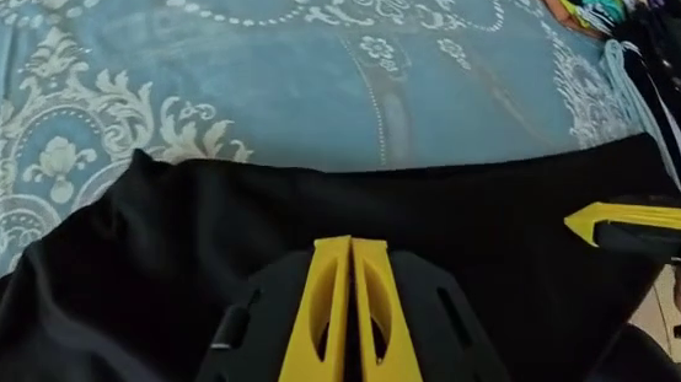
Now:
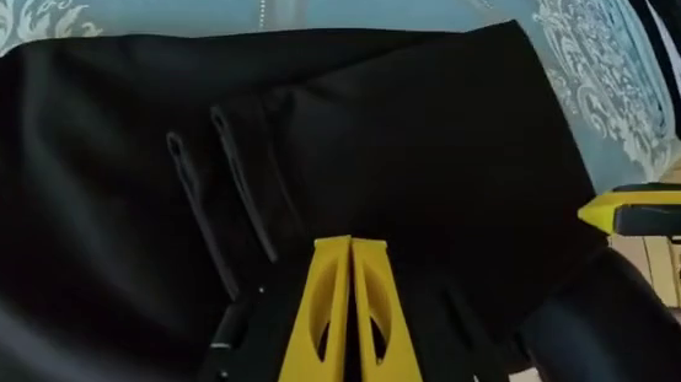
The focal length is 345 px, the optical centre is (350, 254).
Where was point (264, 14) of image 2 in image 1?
[384, 150]
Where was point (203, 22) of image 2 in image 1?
[339, 155]
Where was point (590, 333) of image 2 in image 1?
out of view
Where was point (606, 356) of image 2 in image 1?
out of view
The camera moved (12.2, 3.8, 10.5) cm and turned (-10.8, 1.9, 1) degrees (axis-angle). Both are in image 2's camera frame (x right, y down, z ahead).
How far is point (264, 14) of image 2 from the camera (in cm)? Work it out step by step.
Same point in image 1: (384, 150)
Lens distortion: too large to triangulate
Depth ~ 31.6 cm
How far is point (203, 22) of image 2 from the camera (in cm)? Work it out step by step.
Same point in image 1: (339, 155)
Lens distortion: too large to triangulate
Depth ~ 29.3 cm
